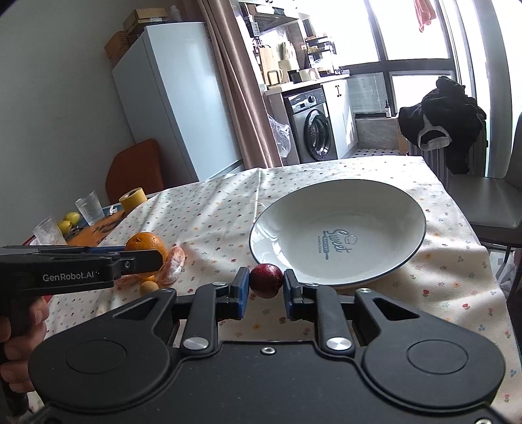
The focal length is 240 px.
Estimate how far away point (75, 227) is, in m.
0.69
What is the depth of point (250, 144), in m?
1.32
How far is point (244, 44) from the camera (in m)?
1.12
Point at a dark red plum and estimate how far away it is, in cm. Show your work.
Pixel: (266, 280)
Edge pixels: (263, 298), (268, 263)
Span in pixels = sqrt((268 - 263)**2 + (298 - 263)**2) = 35 px
True span ~ 1.9 cm
Distance from the camera = focal length * true span / span in pixels = 240 * 1.9 / 35 = 13.0 cm
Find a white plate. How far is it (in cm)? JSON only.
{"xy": [385, 202], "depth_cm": 29.3}
